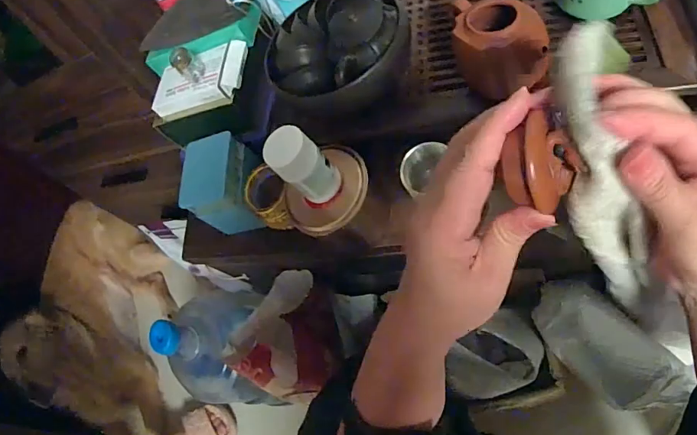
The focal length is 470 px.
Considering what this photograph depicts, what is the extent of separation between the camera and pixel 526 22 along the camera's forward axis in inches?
15.07

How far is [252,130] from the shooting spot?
0.590m

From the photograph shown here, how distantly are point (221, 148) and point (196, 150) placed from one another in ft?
0.124

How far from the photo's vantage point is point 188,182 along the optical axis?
565mm

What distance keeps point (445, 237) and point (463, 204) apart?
20mm

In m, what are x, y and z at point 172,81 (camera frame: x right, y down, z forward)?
(-0.246, -0.166, 0.588)

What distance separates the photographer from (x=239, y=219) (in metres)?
0.582

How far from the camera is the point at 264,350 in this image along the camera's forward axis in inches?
26.07

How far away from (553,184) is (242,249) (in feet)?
1.715

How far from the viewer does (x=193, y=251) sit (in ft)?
2.215

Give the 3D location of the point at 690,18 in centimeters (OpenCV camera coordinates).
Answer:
(42.9, -25.3, 44.8)

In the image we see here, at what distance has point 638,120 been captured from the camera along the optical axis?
0.559 ft

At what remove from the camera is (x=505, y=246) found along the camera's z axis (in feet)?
0.765

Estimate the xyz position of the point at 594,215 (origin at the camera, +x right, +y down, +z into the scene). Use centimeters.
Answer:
(12.3, 0.1, 21.5)

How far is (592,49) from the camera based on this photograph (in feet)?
0.741
